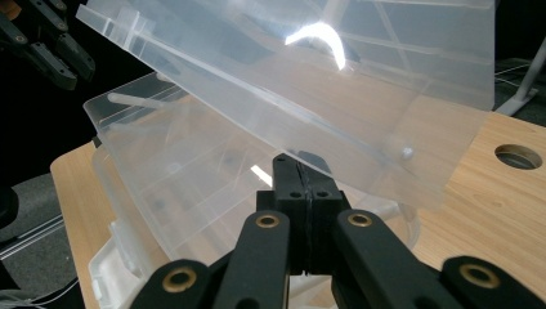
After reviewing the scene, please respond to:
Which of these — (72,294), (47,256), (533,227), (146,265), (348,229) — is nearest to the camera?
(348,229)

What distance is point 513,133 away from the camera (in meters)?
0.397

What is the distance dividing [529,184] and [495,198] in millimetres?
50

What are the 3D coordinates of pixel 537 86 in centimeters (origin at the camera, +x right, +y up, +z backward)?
(140.3, 36.2, -146.7)

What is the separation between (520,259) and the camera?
272mm

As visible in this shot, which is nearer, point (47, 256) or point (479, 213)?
point (479, 213)

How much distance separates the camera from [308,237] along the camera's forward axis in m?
0.081

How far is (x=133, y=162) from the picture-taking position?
36.2 centimetres

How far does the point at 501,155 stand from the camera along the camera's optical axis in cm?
38.1

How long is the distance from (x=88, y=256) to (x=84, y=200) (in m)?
0.112

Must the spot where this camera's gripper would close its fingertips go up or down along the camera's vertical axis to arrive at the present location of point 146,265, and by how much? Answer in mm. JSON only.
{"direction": "down", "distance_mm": 79}

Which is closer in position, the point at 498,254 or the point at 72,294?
the point at 498,254

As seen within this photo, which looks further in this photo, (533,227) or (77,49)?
(533,227)

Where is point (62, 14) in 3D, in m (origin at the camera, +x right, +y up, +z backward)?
(-0.205, 0.138, -0.271)

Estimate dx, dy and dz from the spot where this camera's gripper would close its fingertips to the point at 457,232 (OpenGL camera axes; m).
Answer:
(0.193, -0.076, -0.189)

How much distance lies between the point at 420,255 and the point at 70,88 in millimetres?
379

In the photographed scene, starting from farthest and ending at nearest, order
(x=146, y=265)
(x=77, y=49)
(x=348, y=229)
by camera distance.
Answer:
1. (x=77, y=49)
2. (x=146, y=265)
3. (x=348, y=229)

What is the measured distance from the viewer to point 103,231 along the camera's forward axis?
0.370m

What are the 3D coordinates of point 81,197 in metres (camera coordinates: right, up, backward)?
(-0.290, -0.064, -0.423)

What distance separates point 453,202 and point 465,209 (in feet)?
0.043

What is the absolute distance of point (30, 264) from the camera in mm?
1064

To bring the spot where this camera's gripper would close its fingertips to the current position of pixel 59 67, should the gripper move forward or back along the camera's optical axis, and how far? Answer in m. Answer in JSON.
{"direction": "forward", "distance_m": 0.131}

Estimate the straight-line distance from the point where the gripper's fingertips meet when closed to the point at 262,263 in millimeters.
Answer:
59

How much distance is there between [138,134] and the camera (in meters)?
0.363

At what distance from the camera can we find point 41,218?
1.260 meters

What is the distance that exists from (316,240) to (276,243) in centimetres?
2.1

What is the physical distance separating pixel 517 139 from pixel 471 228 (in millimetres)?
183
